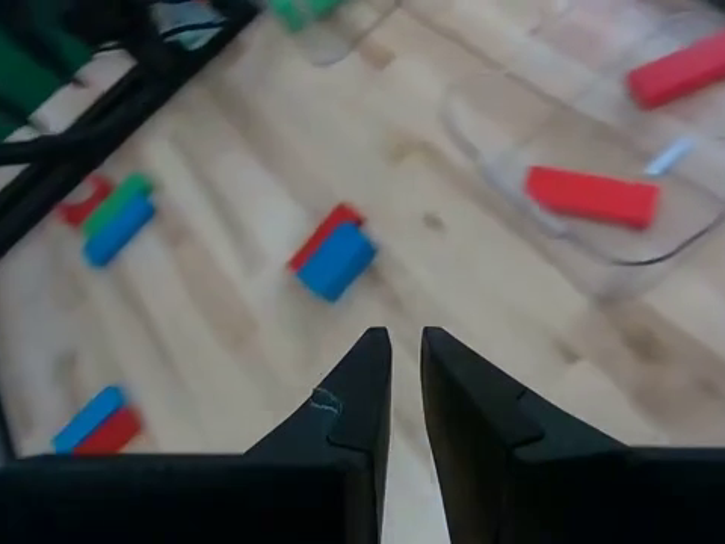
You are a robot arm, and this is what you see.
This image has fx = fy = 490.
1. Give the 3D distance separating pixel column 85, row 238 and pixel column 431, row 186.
Around 38.8 centimeters.
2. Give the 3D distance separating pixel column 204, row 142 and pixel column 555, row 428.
Around 54.3 centimeters.
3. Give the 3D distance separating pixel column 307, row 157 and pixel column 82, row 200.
Around 29.8 centimeters.
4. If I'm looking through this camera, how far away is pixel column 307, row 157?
47.9 centimeters.
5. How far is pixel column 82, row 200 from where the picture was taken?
Around 58.2 centimeters.
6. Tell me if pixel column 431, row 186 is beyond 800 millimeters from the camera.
no
